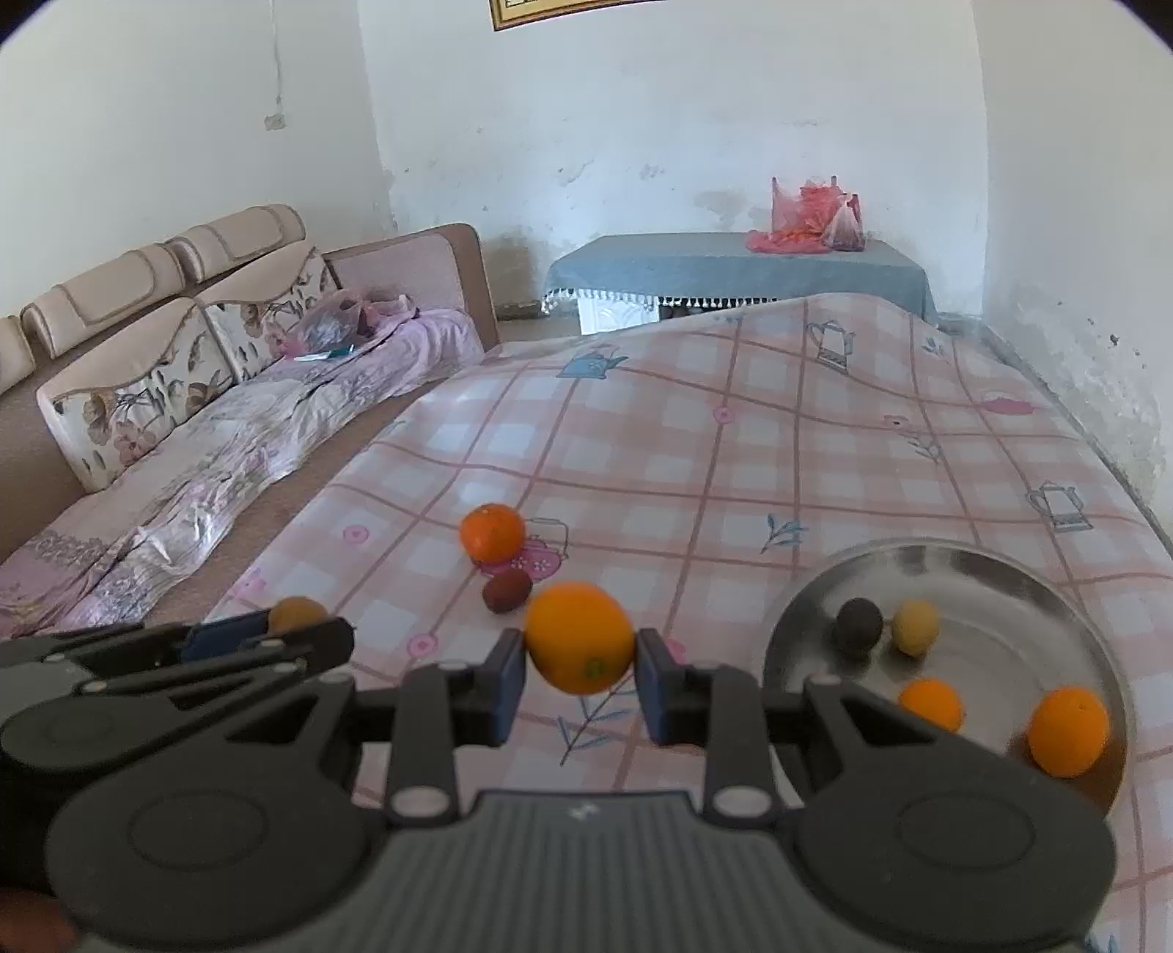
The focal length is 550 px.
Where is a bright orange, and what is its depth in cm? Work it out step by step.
Location: (580, 640)
Opposite edges: (547, 586), (609, 686)
Size in the image = sqrt((609 - 547)^2 + (686 - 586)^2) = 118 px
Physical size: about 3.1 cm
Distance from the camera = focal length * physical size / size in the image = 550 * 3.1 / 118 = 14.4 cm
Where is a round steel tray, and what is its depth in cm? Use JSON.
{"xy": [1012, 640], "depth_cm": 22.4}
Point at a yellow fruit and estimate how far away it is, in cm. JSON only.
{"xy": [914, 623], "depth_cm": 23.0}
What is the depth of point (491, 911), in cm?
4.0
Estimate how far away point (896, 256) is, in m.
1.511
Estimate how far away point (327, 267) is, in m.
1.693
